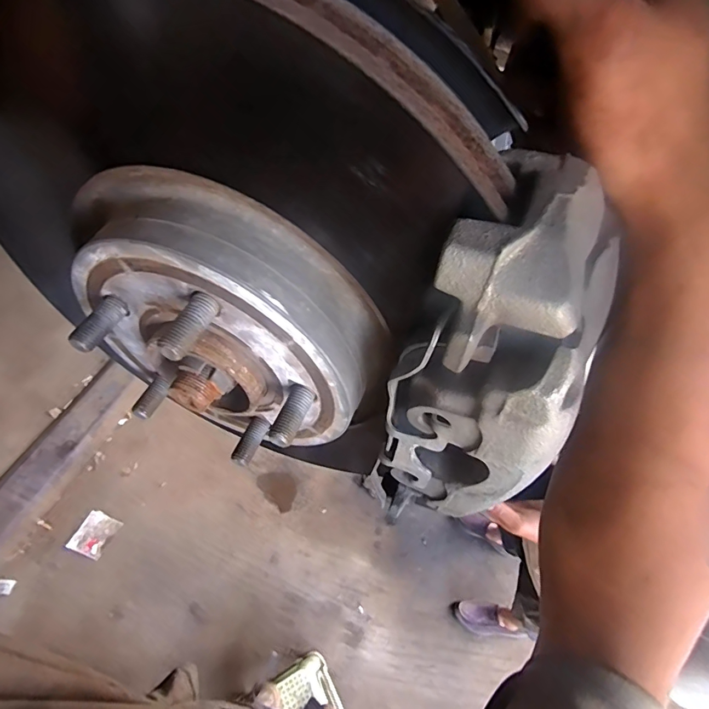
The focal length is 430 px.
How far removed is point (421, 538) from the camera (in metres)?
1.96

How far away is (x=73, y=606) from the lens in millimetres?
1778

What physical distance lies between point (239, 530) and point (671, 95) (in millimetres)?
2100

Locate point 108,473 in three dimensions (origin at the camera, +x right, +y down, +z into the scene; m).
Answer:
(-1.210, 0.583, 2.133)

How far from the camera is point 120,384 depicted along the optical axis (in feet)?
7.67

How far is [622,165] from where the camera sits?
0.510 ft

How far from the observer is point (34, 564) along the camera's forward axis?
1.89 metres

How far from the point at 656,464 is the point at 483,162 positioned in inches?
5.90

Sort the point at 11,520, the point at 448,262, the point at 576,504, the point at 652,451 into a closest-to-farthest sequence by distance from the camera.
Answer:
the point at 448,262
the point at 652,451
the point at 576,504
the point at 11,520

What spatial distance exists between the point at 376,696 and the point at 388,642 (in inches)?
6.92

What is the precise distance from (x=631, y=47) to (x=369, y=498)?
2092mm

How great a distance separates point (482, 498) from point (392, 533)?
192.2 cm

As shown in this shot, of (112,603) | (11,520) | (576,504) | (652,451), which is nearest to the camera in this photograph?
(652,451)

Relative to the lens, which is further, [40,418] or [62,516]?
[40,418]

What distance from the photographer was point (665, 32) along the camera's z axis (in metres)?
0.14

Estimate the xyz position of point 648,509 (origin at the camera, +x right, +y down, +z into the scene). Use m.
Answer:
(0.132, 0.069, 0.194)

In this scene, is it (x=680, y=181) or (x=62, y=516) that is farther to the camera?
(x=62, y=516)

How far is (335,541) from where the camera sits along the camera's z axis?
1.95 meters

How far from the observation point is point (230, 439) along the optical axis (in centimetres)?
220.2

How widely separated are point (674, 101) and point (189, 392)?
221 millimetres

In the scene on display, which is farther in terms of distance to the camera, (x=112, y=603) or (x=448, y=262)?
(x=112, y=603)

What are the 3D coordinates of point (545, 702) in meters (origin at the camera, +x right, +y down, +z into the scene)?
(0.093, 0.169, 0.211)

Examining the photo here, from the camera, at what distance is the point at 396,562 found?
1.91m
